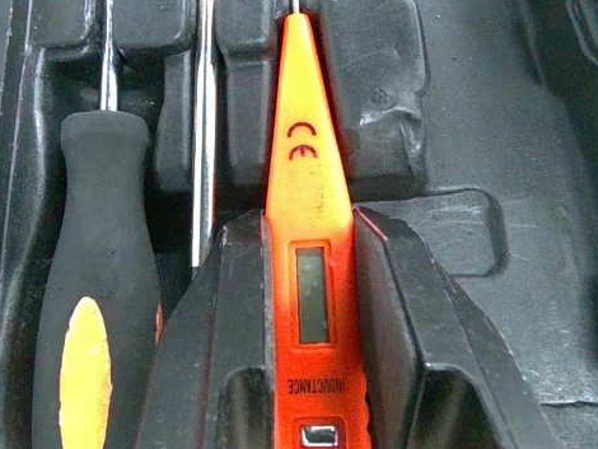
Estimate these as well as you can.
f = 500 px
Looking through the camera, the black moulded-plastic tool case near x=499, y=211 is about eleven centimetres away.
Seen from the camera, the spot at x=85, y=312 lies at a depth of nine centimetres.
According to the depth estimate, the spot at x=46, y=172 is ten centimetres from the camera.
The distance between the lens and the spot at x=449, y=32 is twelve centimetres.
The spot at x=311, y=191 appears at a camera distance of nine centimetres.
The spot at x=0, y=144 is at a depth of nine centimetres.
